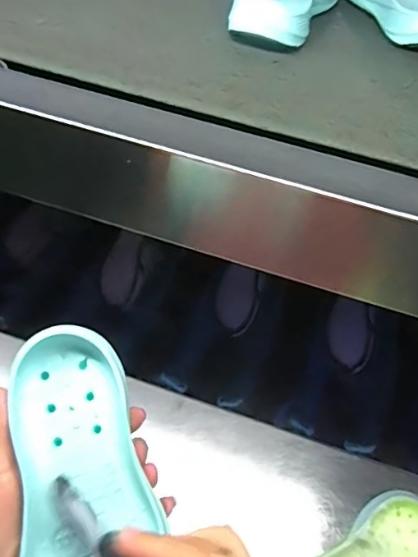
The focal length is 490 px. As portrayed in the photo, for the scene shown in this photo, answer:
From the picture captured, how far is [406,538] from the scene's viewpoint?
547 millimetres

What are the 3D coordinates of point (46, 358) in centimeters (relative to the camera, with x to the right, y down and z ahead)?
(-10.5, 5.2, 34.0)

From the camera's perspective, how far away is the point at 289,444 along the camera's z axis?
2.061ft

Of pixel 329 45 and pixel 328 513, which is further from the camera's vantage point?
pixel 328 513

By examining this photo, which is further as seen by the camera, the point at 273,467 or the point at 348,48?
the point at 273,467

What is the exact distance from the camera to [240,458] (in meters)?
0.623

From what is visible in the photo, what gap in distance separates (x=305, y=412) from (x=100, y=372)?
443mm

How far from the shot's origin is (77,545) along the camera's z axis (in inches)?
12.48

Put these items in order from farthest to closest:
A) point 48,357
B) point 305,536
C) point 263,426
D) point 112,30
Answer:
point 263,426 → point 305,536 → point 112,30 → point 48,357

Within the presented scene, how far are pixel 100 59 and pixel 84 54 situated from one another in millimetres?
16

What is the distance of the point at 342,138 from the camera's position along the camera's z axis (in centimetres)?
34.6

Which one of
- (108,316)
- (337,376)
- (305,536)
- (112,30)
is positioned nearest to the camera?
(112,30)

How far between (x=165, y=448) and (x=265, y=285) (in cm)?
29.6

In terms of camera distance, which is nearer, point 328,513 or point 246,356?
point 328,513

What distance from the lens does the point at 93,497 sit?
0.324 m

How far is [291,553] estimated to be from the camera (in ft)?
1.815

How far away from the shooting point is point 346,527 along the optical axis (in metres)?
0.564

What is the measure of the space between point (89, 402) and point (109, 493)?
0.058 m

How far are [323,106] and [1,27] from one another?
0.946ft

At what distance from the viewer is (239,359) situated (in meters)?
0.777

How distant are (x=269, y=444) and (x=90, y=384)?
1.167 feet

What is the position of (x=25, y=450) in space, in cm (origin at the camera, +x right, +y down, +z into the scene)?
(-11.0, 10.4, 32.2)

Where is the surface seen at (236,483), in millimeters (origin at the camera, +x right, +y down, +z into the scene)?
(37, 246, 608)
